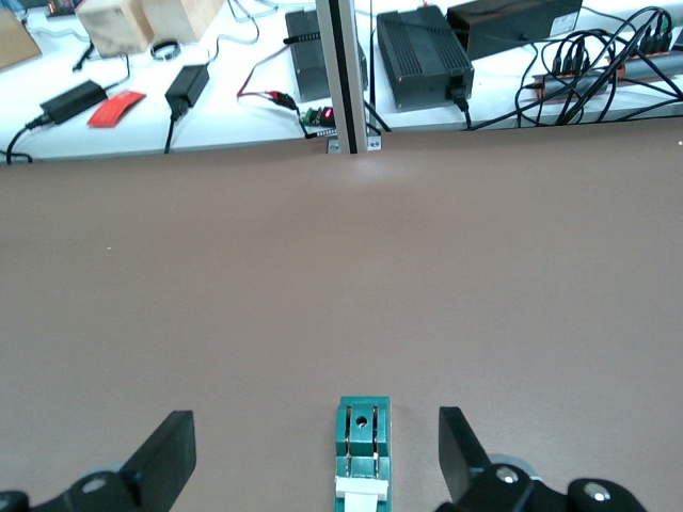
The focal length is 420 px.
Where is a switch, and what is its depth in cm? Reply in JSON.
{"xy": [363, 449], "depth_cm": 32.1}
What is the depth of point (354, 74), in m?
0.495
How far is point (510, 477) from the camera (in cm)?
10.2
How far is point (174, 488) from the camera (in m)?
0.132
